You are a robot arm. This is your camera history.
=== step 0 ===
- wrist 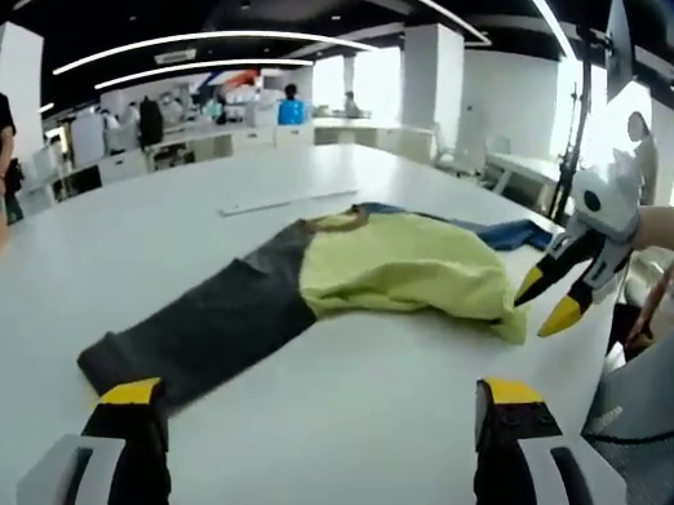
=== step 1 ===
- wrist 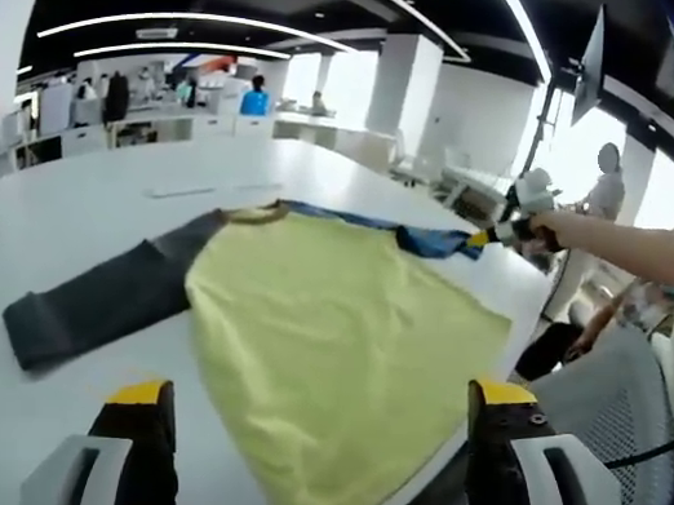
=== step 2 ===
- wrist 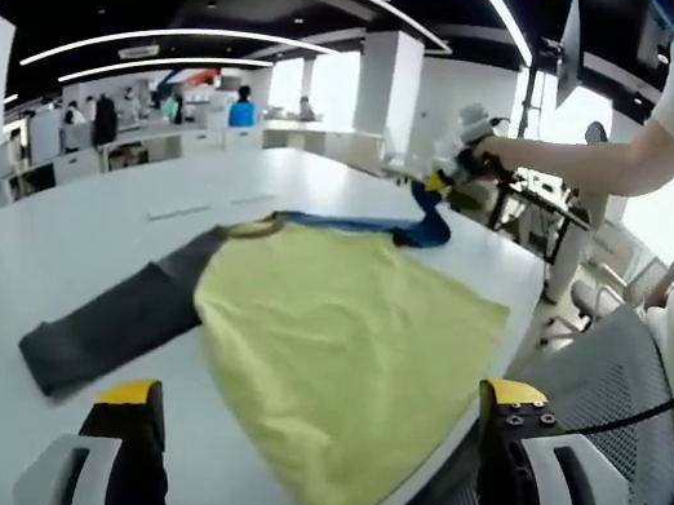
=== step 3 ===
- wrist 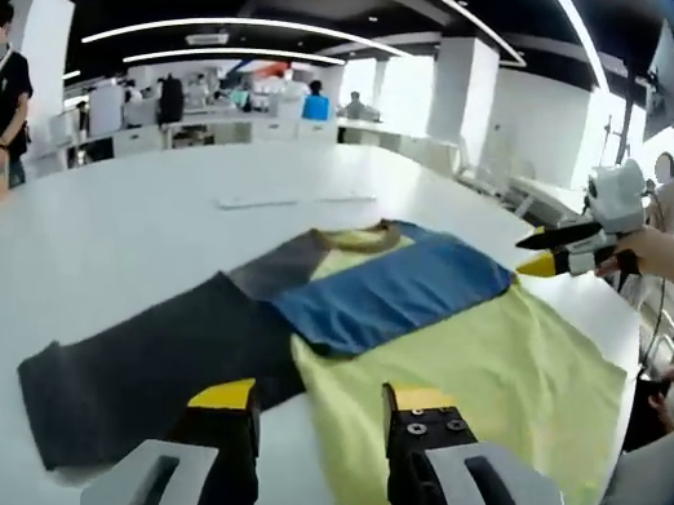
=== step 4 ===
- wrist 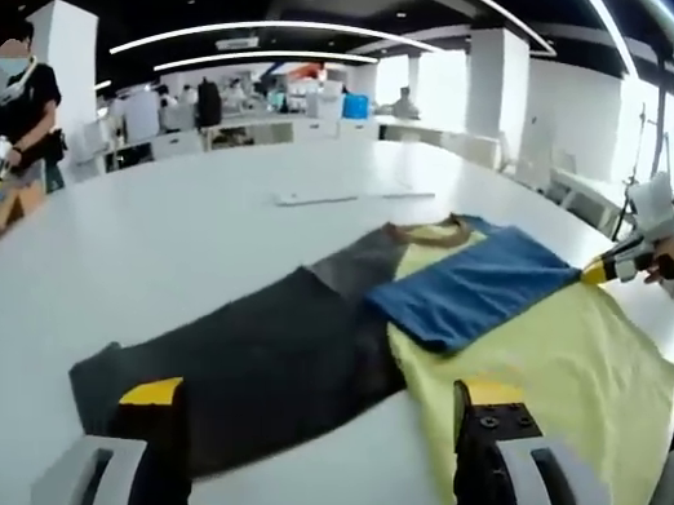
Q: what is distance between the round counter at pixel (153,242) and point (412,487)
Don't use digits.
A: thirty-six centimetres
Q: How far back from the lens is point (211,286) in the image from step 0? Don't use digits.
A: twenty-nine centimetres
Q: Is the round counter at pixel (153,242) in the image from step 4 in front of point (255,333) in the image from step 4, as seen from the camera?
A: no
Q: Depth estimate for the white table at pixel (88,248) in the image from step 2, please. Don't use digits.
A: thirty-three centimetres
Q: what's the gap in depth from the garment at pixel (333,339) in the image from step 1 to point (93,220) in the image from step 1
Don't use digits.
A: seven centimetres
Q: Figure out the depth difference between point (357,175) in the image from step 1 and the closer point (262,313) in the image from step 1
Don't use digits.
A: fifty-eight centimetres
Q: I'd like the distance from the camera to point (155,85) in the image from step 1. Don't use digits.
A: three hundred ninety-four centimetres
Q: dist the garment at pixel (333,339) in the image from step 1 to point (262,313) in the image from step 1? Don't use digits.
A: seven centimetres
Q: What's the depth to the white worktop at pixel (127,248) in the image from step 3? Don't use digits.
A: twenty-seven centimetres
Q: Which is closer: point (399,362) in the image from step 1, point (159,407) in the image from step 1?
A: point (159,407) in the image from step 1
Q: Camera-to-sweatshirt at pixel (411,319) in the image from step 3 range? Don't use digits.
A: twenty-four centimetres
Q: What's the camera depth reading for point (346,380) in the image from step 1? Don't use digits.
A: twenty-one centimetres
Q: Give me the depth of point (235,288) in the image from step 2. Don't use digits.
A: thirty-one centimetres
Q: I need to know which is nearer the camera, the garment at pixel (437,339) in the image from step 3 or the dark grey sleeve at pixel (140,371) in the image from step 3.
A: the dark grey sleeve
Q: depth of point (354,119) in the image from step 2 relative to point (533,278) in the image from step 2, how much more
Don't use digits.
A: three hundred sixty-nine centimetres
